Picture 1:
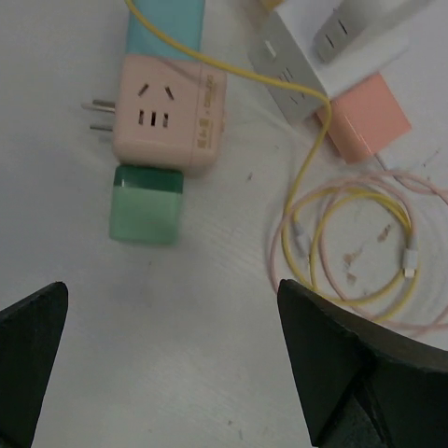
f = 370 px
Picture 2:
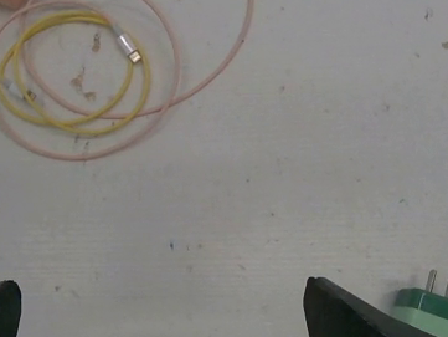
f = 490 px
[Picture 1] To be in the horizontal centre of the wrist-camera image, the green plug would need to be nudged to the right.
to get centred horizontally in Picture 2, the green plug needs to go left.
